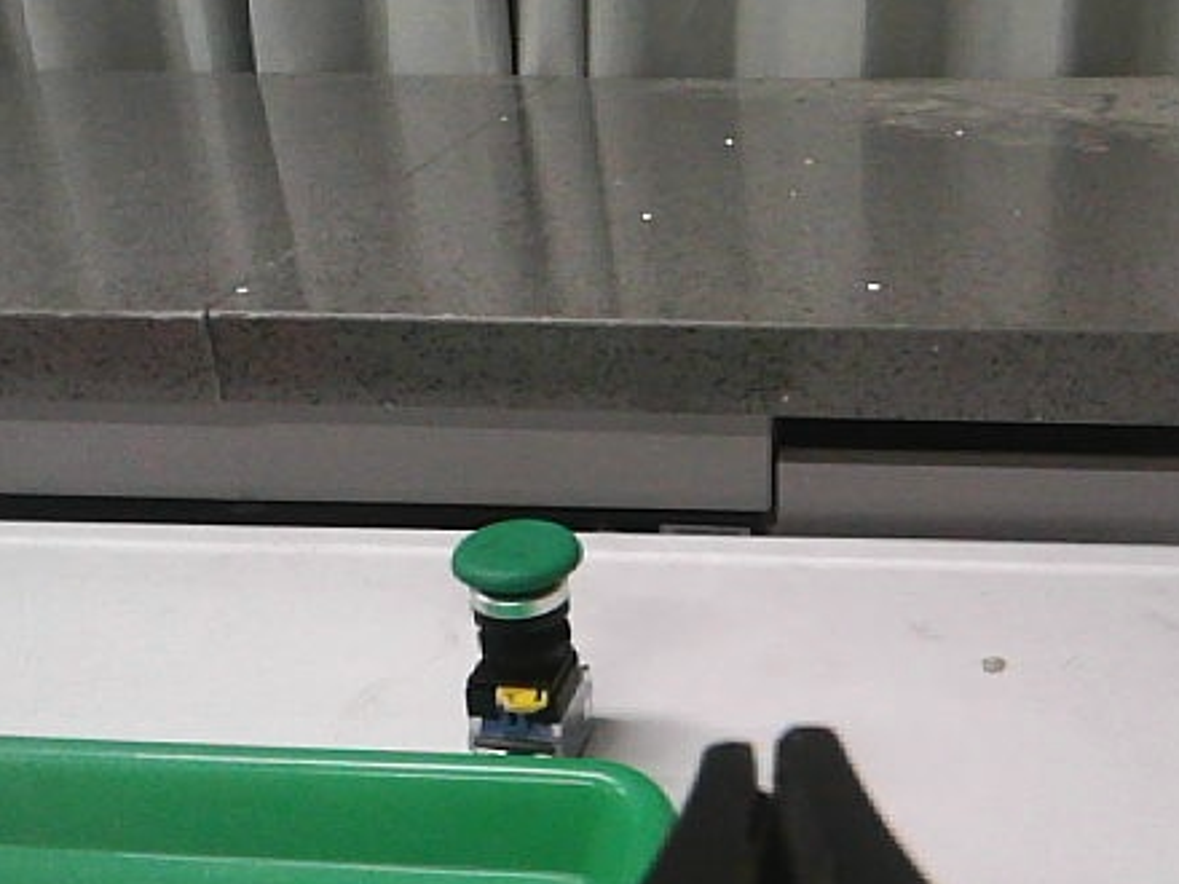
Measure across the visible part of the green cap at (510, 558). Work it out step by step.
Physical size ≈ 3.7 cm
Edge pixels: (454, 558), (580, 558)
Size in the image = 580 - 454 = 126 px
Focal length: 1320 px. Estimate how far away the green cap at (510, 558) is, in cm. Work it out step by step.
Distance from the camera = focal length * physical size / size in the image = 1320 * 3.7 / 126 = 38.8 cm
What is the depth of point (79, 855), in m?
0.383
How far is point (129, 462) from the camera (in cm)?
56.8
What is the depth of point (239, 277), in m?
0.569
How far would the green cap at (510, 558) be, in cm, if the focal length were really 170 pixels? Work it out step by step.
Distance from the camera = focal length * physical size / size in the image = 170 * 3.7 / 126 = 5.0 cm
